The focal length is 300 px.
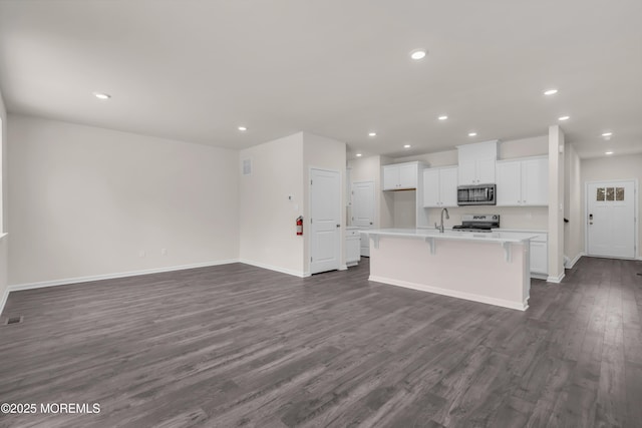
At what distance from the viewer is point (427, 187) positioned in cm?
736

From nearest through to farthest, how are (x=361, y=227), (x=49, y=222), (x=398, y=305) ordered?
1. (x=398, y=305)
2. (x=49, y=222)
3. (x=361, y=227)

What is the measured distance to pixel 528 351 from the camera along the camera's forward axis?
9.02 ft

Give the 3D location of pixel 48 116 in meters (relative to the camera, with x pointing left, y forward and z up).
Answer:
(4.41, 4.91, 1.57)

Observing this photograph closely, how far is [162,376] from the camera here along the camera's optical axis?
2.34 metres

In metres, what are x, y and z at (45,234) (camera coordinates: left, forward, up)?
(4.59, 5.06, -0.33)

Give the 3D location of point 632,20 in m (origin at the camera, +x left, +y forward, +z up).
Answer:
(-2.43, 2.36, 1.51)

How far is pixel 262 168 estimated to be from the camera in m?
6.80

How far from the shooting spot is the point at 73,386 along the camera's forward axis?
2.22m

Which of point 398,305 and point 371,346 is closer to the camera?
point 371,346

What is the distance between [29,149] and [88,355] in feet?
13.7

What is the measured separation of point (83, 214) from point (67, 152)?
108 centimetres

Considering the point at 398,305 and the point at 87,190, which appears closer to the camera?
the point at 398,305

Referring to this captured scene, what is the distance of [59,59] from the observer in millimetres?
3018

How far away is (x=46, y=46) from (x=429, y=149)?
22.6 ft

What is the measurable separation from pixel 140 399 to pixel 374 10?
10.6ft

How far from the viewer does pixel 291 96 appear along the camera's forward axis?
398 cm

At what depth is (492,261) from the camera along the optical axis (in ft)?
13.6

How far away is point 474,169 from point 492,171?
1.15 feet

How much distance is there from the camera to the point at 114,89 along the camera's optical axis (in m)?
3.74

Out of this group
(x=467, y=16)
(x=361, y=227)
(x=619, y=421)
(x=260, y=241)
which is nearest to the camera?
(x=619, y=421)

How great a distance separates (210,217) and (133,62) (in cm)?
435

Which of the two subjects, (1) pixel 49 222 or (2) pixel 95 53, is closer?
(2) pixel 95 53
